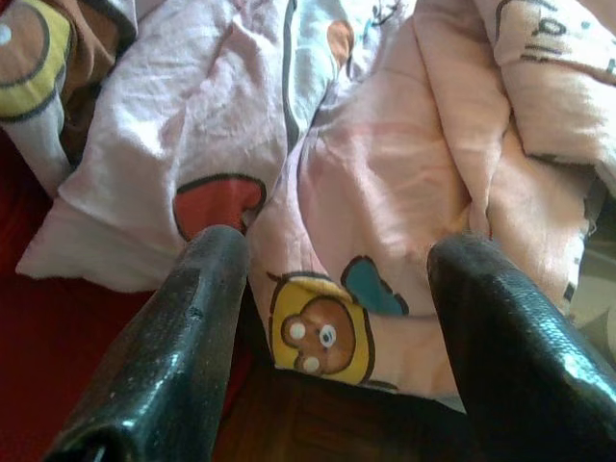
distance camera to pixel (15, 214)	8.5 inches.
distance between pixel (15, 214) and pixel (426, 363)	10.0 inches.
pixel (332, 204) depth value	9.9 inches.
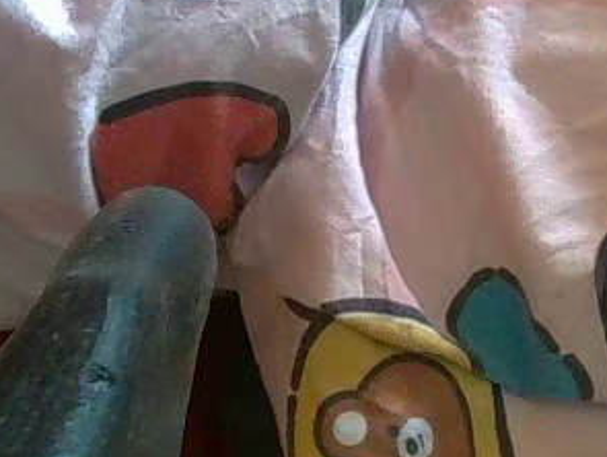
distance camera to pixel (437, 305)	9.7 inches.
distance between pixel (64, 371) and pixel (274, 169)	7.5 inches.
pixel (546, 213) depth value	9.1 inches.
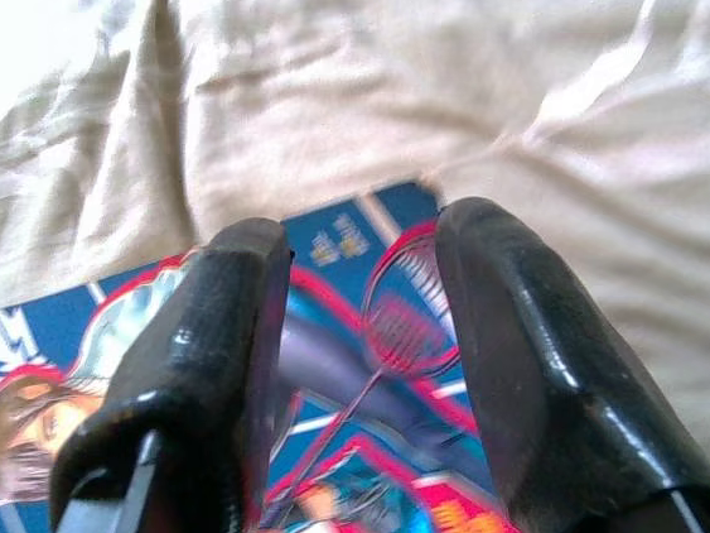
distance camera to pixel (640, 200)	7.0 inches.
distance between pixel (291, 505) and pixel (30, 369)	4.7 inches.
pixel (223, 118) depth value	9.5 inches.
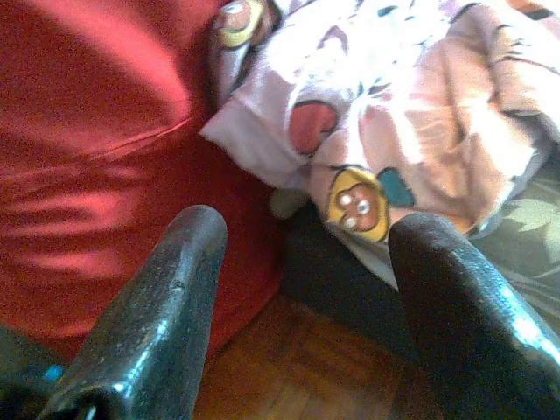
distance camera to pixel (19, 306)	12.6 inches.
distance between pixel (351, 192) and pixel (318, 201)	1.5 inches.
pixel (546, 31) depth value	13.8 inches.
